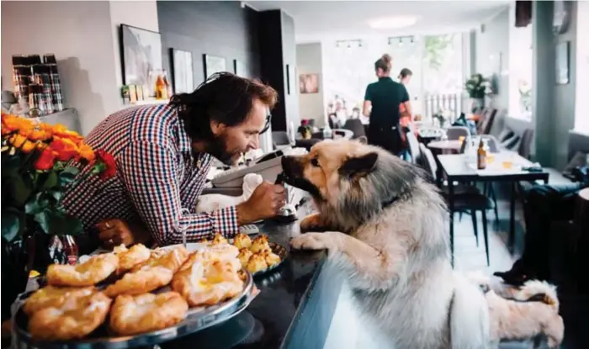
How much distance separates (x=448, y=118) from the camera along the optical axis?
14.0 m

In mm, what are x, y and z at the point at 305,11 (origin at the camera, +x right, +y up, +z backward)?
(185, 2873, -9758)

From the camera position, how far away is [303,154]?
1.86 metres

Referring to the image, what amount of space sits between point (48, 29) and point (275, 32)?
5.87 metres

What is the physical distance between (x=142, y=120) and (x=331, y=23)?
1076 centimetres

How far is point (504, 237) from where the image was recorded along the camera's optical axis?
513 centimetres

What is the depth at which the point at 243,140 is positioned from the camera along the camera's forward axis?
5.62ft

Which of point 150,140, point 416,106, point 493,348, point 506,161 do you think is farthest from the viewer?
point 416,106

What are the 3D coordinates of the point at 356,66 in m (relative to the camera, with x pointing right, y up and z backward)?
(1.84, 3.21, -16.50)

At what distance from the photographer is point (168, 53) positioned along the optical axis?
5.66 m

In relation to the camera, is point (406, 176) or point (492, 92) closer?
point (406, 176)

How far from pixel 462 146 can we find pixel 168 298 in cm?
559

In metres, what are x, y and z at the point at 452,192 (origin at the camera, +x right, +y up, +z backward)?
(1.32, -0.15, -4.65)

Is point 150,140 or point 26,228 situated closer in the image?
point 26,228

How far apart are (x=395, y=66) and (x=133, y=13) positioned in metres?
12.7

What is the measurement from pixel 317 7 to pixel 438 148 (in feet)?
11.4

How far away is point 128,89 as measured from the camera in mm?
4156

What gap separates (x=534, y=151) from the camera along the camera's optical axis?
313 inches

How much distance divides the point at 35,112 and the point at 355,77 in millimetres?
13761

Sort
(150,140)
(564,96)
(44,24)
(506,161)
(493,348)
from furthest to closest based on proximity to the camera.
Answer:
(564,96) > (506,161) > (44,24) > (493,348) > (150,140)

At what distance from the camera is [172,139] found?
1.55 metres

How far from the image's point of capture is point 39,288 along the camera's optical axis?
3.22 ft

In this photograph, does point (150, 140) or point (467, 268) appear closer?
point (150, 140)
